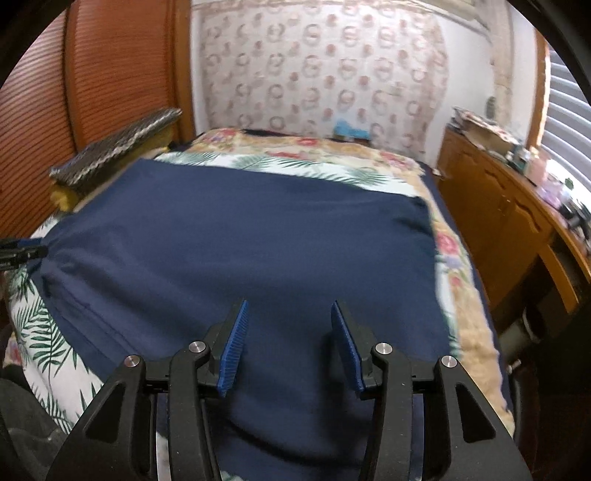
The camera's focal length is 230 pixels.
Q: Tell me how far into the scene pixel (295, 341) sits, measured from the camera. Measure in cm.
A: 13.2
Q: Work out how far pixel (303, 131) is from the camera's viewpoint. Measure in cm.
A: 192.7
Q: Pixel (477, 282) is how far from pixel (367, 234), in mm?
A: 620
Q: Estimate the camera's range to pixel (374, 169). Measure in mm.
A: 1068
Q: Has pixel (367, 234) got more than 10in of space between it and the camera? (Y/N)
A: N.
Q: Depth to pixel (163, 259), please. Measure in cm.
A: 19.2
